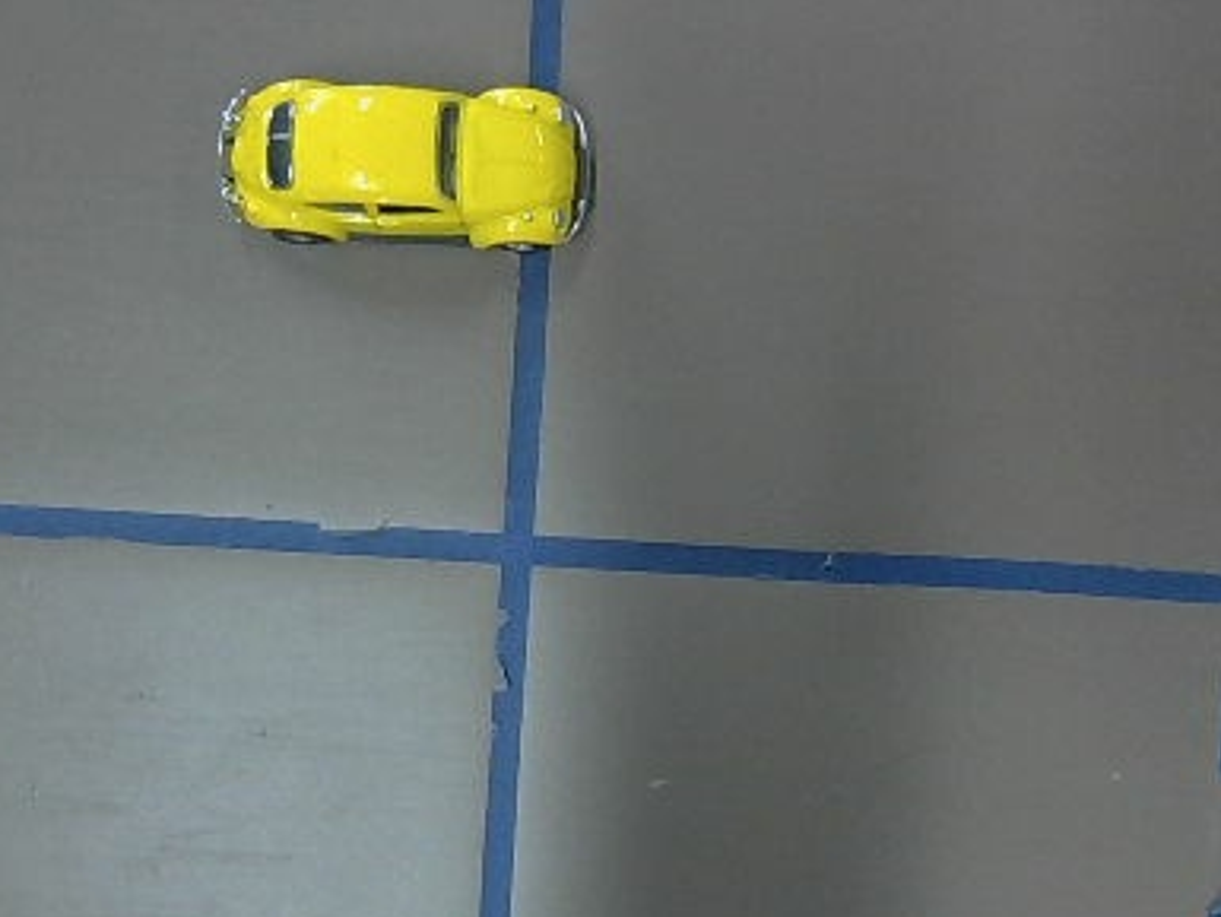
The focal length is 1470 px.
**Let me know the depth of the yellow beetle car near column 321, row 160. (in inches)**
Close to 17.2 in.

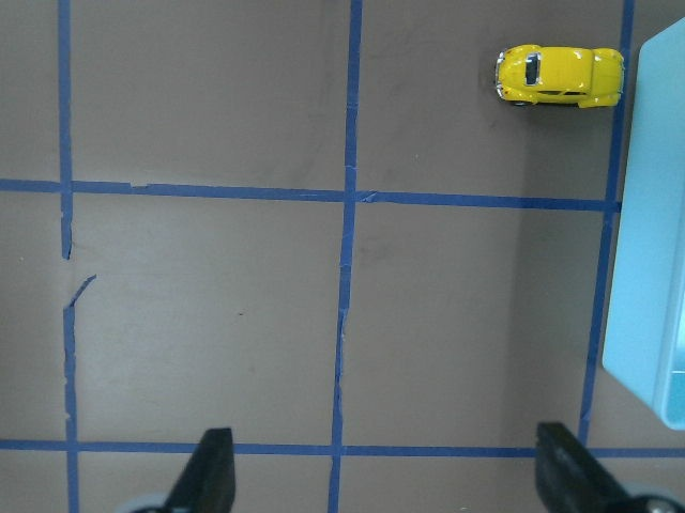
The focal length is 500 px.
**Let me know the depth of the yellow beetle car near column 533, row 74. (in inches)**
Close to 15.6 in.

